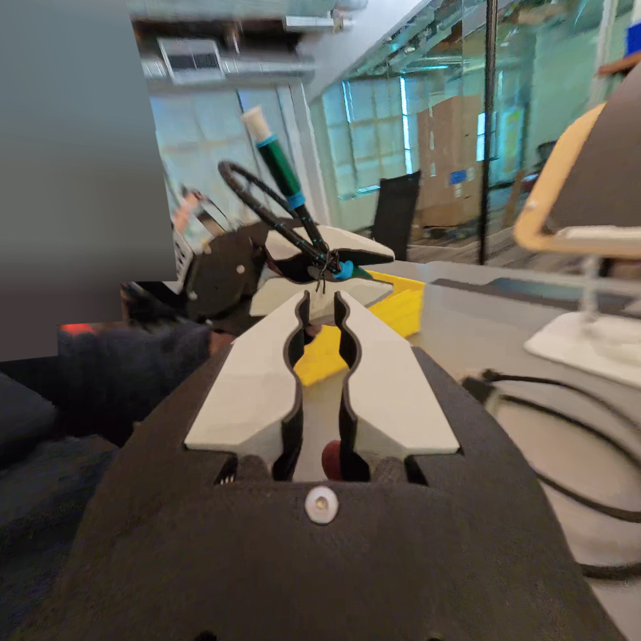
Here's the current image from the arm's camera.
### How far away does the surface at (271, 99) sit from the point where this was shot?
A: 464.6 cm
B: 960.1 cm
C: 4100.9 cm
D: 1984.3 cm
A

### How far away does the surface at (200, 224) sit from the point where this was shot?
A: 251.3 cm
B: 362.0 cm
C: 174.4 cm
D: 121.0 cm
C

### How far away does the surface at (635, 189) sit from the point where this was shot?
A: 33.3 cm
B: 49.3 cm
A

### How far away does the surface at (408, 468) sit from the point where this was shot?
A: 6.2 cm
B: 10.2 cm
A

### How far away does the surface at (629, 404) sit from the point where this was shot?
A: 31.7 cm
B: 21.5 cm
A

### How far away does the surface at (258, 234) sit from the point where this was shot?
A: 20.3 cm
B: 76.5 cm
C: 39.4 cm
A

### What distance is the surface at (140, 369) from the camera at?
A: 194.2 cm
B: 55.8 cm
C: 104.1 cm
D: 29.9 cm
D

